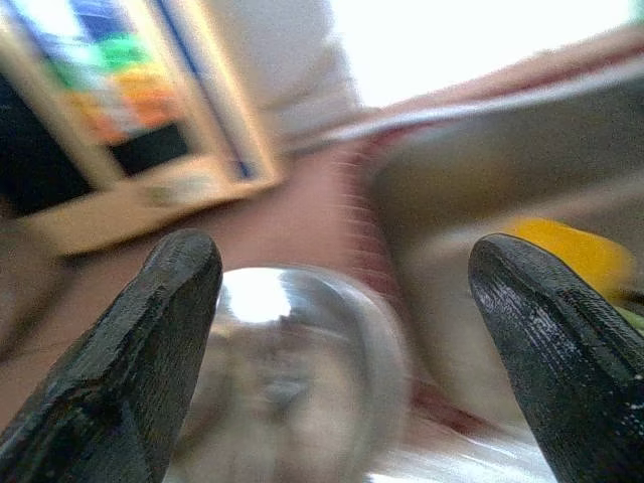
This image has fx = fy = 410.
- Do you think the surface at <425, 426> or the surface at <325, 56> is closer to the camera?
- It looks like the surface at <425, 426> is nearer.
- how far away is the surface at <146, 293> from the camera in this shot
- Somewhere near 73 millimeters.
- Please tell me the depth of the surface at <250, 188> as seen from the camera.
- Estimated at 340 millimeters.
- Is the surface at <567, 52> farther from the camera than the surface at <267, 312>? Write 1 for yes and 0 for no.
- 1
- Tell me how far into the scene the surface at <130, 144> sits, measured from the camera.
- Approximately 306 millimeters.
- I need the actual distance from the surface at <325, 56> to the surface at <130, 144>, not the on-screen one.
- It comes to 233 millimeters.
